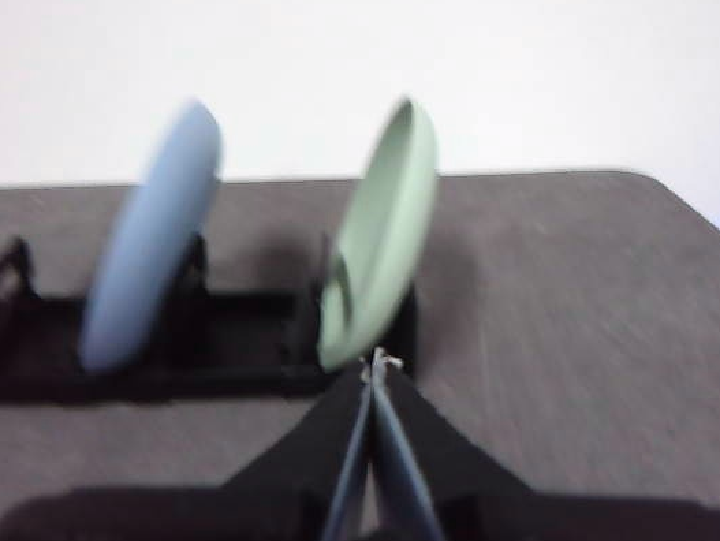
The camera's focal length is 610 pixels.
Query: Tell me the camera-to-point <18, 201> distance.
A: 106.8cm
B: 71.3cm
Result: B
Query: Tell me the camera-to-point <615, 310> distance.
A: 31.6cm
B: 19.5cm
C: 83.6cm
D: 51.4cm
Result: D
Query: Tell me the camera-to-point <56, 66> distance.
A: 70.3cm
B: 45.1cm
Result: A
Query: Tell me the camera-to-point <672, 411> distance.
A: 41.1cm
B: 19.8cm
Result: A
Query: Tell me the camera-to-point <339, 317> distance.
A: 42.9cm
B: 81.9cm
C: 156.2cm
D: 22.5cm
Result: A
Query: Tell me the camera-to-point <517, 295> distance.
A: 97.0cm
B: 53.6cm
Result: B
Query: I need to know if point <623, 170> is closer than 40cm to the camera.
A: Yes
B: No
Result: B
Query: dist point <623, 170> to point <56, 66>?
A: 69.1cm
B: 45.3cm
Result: A
